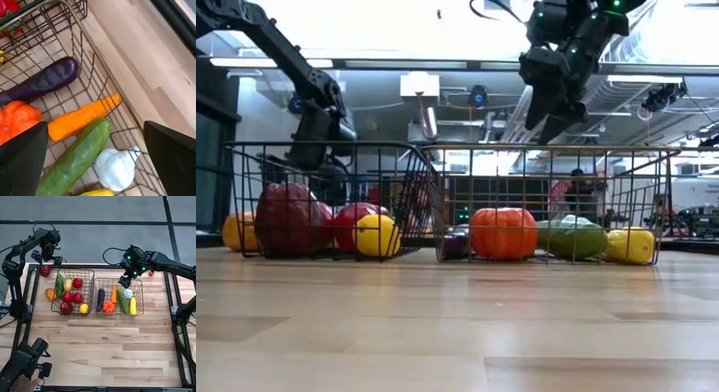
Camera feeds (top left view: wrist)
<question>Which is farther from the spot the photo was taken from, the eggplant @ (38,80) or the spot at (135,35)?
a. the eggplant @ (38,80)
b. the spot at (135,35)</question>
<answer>b</answer>
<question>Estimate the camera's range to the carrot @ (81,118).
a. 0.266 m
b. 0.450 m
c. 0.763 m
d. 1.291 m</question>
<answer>a</answer>
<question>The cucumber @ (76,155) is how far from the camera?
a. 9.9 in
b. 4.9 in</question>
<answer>a</answer>
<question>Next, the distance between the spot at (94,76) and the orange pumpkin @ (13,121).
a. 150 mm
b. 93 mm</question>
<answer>a</answer>
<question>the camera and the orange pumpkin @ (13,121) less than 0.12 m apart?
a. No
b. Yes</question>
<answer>a</answer>
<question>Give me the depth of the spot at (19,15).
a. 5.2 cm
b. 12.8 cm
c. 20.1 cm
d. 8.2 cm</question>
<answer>c</answer>
